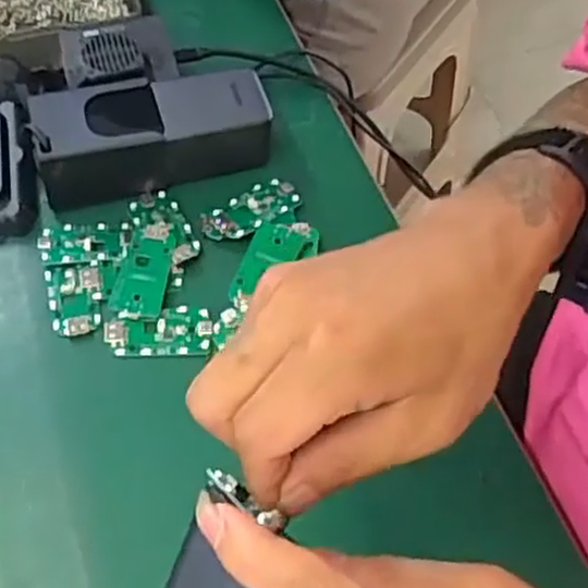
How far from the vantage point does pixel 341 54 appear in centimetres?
80.6

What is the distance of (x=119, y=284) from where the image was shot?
18.64 inches

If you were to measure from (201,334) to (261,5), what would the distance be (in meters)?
0.340

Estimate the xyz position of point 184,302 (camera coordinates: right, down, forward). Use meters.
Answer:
(-0.070, 0.004, 0.475)

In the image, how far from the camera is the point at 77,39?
0.510 metres

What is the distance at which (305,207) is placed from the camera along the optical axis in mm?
517

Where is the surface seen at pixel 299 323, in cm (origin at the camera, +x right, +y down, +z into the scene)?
(0.1, 0.9, 24.5)

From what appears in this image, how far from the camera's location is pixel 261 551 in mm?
233

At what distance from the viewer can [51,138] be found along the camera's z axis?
460mm

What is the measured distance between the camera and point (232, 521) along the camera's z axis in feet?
0.790

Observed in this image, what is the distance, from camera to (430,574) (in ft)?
0.829

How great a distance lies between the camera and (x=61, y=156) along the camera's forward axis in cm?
46.2

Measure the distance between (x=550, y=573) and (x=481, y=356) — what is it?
0.317 m

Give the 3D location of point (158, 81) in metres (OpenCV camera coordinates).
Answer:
(-0.094, -0.147, 0.504)

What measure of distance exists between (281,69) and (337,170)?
9.7 centimetres

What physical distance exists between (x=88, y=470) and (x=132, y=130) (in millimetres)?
208

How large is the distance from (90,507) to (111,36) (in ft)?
1.028
